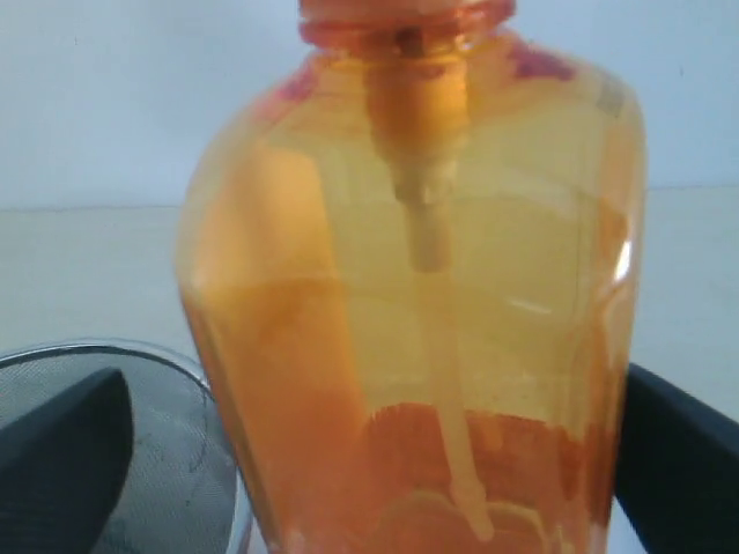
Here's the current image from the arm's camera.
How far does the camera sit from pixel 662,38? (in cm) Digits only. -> 43.4
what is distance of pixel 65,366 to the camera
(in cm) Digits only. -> 28.5
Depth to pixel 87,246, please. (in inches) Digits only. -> 22.4
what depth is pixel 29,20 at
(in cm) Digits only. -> 54.2
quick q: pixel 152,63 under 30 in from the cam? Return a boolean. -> True
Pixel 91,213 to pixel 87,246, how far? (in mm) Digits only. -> 96
